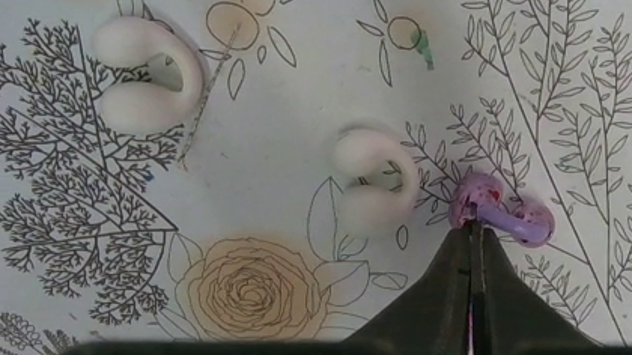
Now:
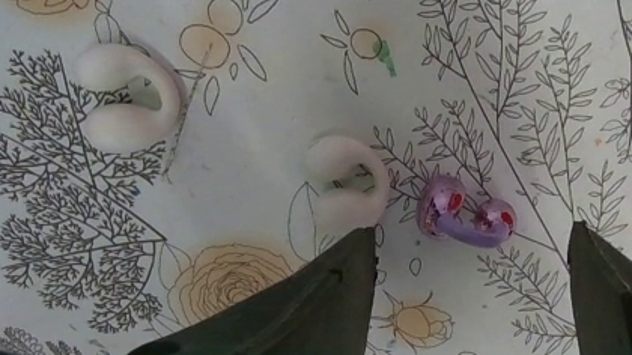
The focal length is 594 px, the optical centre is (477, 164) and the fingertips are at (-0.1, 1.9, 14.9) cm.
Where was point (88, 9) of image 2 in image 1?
out of view
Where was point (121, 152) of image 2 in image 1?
[135, 134]
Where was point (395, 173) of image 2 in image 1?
[424, 173]
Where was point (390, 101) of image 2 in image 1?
[425, 95]
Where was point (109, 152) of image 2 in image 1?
[123, 133]
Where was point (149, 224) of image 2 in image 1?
[161, 212]
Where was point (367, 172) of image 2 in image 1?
[396, 169]
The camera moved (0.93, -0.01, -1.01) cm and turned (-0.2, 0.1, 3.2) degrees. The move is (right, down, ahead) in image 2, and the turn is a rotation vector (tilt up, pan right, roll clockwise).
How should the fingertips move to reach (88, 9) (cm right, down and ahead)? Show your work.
Same point in image 1: out of view, so can't triangulate
Estimated depth ≈ 14.8 cm
Right of the camera ≈ -9.9 cm
Down from the camera ≈ -3.9 cm
From the fingertips = (right, down, depth) − fingertips = (-9.9, -3.9, 14.8) − (-0.1, 1.9, 14.9) = (-9.8, -5.8, -0.1) cm
If I closed now, would that point be between the fingertips? no
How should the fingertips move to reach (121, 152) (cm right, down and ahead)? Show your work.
Same point in image 1: (135, 134)
Lens distortion: small, but the shift is too small to rely on once the turn is undone
Estimated depth ≈ 15.1 cm
Right of the camera ≈ -9.2 cm
Down from the camera ≈ -0.3 cm
From the fingertips = (right, down, depth) − fingertips = (-9.2, -0.3, 15.1) − (-0.1, 1.9, 14.9) = (-9.1, -2.2, 0.2) cm
If I closed now, would that point be between the fingertips? no
